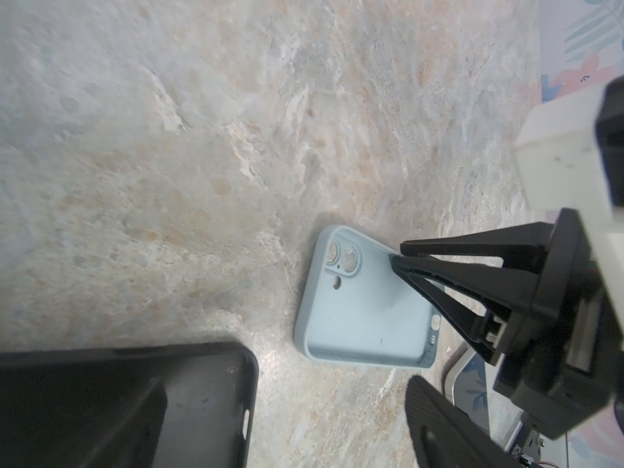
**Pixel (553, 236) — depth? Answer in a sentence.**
From the lens, pixel (553, 236) is about 14.9 cm away.

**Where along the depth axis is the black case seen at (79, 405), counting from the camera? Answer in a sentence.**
Measured from the camera, the black case seen at (79, 405) is 8.2 cm away.

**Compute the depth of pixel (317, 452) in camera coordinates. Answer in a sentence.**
Seen from the camera, pixel (317, 452) lies at a depth of 15.8 cm.

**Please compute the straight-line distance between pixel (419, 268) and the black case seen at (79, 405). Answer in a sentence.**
A string stretched from pixel (419, 268) to the black case seen at (79, 405) would measure 18.2 cm.

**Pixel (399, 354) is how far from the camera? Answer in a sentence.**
The distance between the lens and pixel (399, 354) is 21.3 cm.

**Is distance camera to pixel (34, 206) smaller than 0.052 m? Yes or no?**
No.

